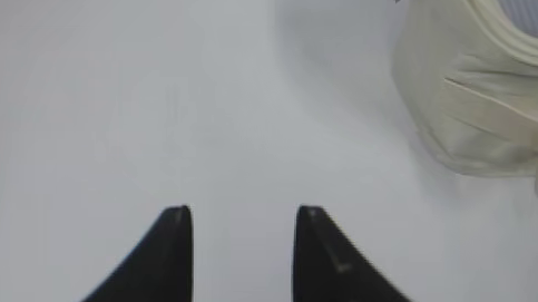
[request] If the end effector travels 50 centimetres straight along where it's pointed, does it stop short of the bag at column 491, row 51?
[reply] No.
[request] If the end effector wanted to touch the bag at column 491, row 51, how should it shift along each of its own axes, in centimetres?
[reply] 16.2 centimetres to the right / 2.5 centimetres down / 24.1 centimetres forward.
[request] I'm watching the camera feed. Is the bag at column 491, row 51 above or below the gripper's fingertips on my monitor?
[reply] Above.
